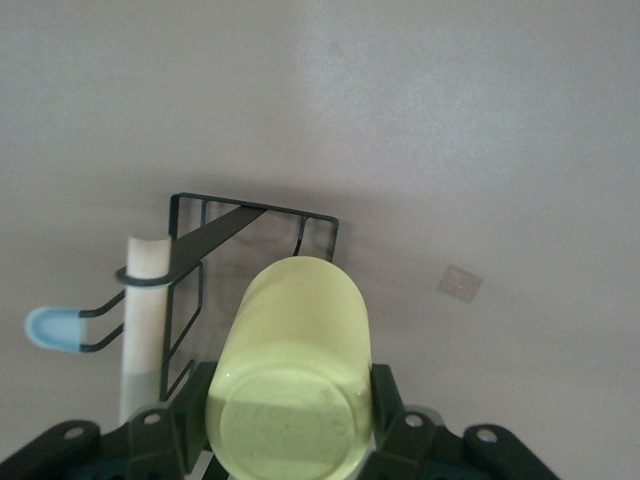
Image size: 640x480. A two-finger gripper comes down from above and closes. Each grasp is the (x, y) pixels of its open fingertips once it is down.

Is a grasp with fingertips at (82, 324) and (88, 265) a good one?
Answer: No

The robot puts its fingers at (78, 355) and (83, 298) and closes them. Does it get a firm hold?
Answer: Yes

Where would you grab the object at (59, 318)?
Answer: [[49, 292], [99, 358]]

